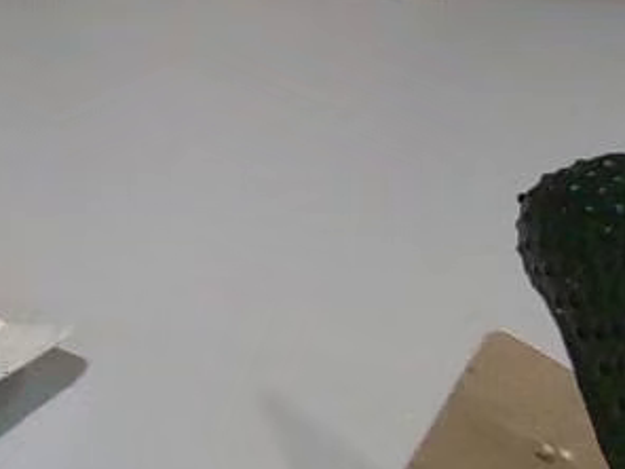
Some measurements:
proximity winner the surface at (1, 341) vs the surface at (370, 121): The surface at (1, 341).
the surface at (283, 182) depth estimate: 386 mm.
distance camera to the surface at (138, 408): 251 mm.
distance from camera to the surface at (623, 182): 95 mm.
